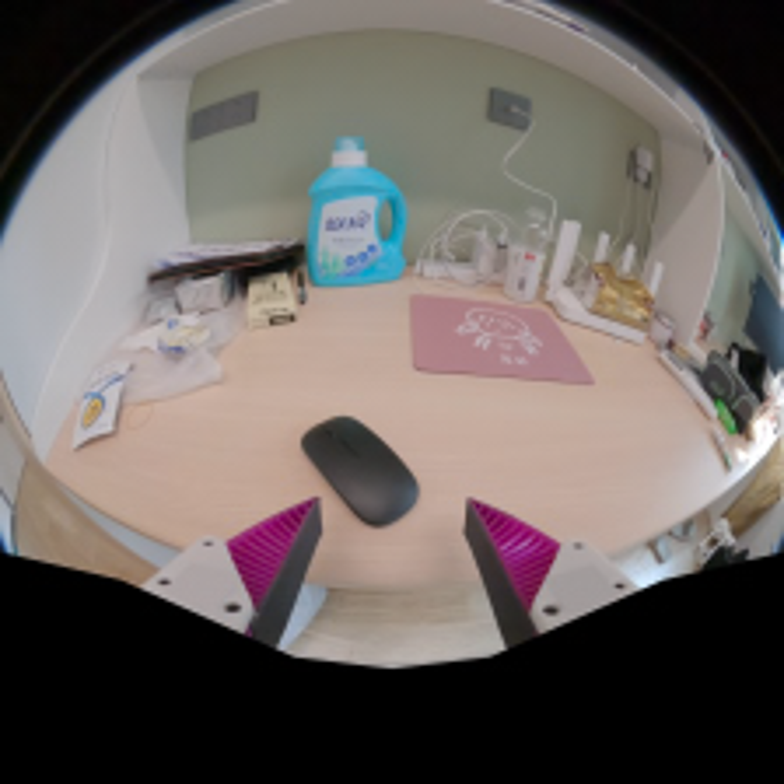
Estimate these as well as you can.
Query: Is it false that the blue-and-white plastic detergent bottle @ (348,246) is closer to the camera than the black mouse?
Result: Yes.
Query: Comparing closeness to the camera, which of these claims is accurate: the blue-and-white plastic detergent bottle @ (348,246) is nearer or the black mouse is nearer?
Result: The black mouse is nearer.
